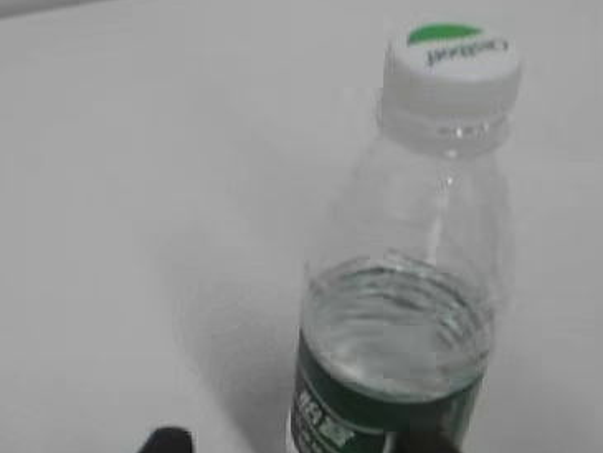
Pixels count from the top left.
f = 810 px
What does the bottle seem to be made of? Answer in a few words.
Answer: clear plastic
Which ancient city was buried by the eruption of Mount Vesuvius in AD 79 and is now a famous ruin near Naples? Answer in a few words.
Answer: Pompeii
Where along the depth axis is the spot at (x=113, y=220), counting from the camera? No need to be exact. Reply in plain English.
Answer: The spot at (x=113, y=220) lies at roughly 415 mm from the camera.
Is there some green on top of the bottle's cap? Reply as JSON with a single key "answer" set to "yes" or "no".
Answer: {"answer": "yes"}
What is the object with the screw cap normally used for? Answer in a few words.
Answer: holding drinking water
